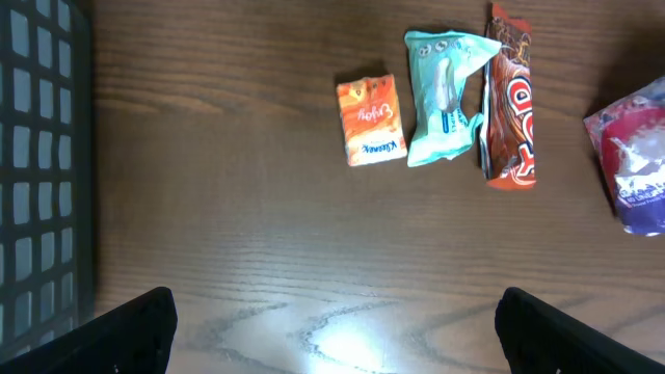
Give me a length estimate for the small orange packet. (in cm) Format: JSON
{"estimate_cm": 7.5}
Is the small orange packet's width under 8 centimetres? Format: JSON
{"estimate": true}
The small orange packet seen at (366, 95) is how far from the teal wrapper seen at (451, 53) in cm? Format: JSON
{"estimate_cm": 7.9}
